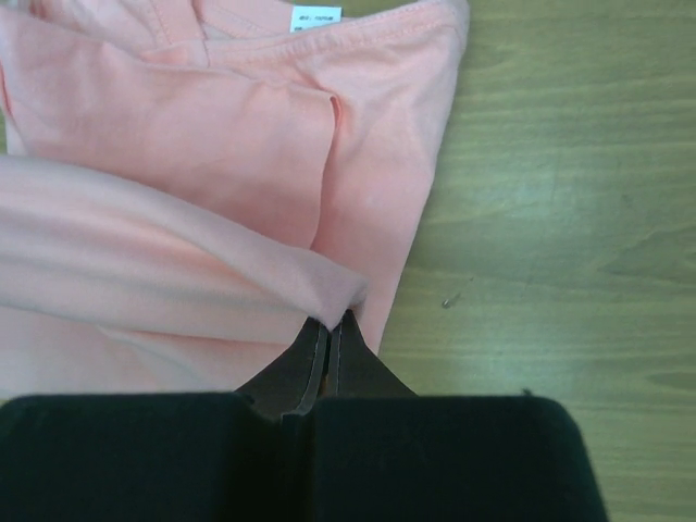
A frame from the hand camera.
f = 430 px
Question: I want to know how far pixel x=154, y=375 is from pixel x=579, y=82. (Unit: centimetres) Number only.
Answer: 26.4

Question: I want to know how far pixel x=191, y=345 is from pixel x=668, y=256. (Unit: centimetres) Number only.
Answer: 23.6

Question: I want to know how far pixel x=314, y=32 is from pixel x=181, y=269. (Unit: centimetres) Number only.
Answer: 13.1

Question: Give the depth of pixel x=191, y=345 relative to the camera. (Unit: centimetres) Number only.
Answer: 19.6

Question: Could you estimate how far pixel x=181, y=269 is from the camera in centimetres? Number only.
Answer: 16.2

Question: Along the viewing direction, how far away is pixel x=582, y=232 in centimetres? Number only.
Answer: 21.4

